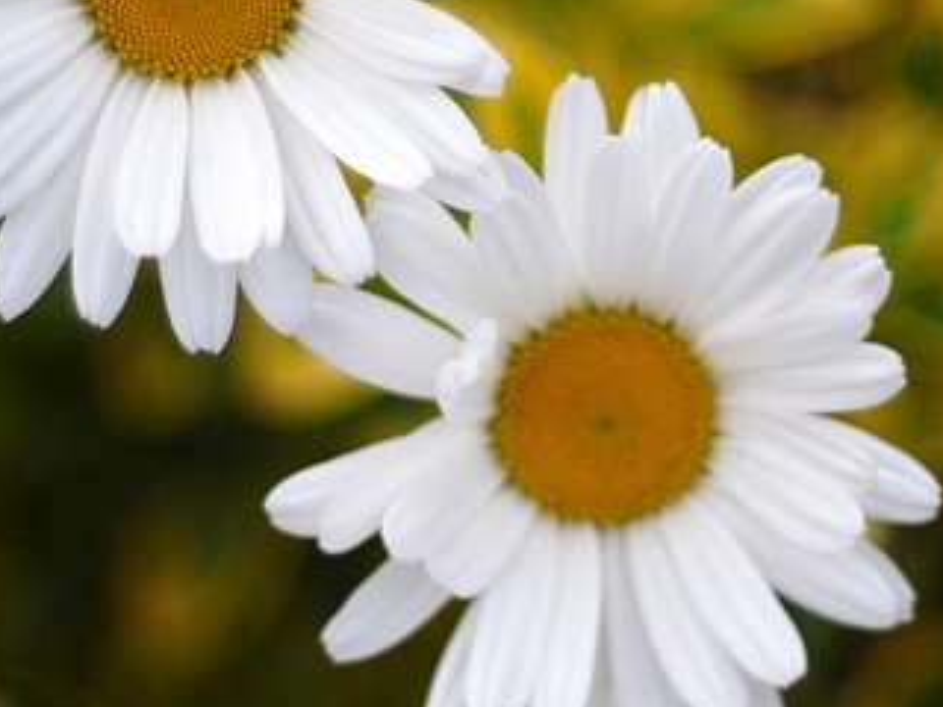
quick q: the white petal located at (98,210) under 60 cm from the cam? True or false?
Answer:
True.
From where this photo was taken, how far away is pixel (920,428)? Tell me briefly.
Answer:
Its depth is about 38.1 cm.
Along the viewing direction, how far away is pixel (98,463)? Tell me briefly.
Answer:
Close to 40.1 cm.
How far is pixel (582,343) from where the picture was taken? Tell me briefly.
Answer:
About 27.8 cm from the camera.
